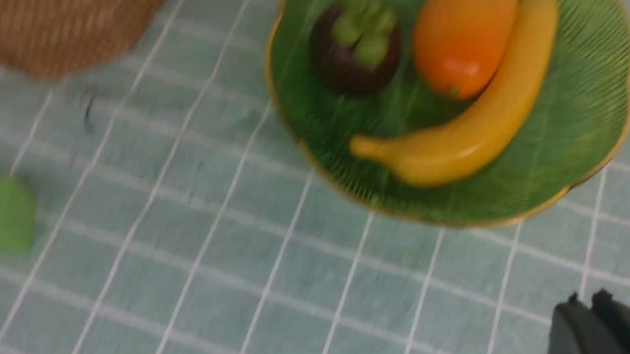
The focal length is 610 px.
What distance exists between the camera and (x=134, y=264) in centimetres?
39.2

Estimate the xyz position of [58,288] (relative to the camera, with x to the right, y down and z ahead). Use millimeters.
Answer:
(-159, 69, 389)

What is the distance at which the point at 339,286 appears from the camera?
0.380 m

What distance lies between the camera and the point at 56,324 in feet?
1.246

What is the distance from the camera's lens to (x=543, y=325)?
0.364m

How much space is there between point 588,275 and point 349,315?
0.153 metres

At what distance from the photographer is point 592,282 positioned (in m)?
0.374

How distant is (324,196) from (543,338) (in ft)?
0.533

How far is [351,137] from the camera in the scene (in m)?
0.420

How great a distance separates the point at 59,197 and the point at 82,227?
0.092 feet

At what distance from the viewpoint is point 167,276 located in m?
0.388

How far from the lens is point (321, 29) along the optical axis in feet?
1.308

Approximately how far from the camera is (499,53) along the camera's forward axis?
39.9 centimetres

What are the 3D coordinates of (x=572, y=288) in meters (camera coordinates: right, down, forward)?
(0.161, 0.070, 0.373)

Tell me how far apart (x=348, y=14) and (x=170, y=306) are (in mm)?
212

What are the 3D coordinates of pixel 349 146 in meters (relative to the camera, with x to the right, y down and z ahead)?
(0.024, -0.021, 0.417)

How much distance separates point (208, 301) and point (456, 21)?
23.6 centimetres

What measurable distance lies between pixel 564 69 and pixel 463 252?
156 mm
